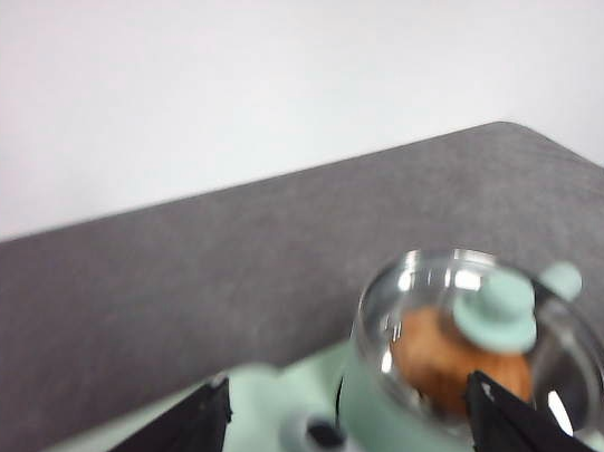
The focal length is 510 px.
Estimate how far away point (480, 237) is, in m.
0.651
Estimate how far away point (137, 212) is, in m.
0.573
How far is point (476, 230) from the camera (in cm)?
66.1
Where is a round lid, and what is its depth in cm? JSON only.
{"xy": [495, 315], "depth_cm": 28.1}
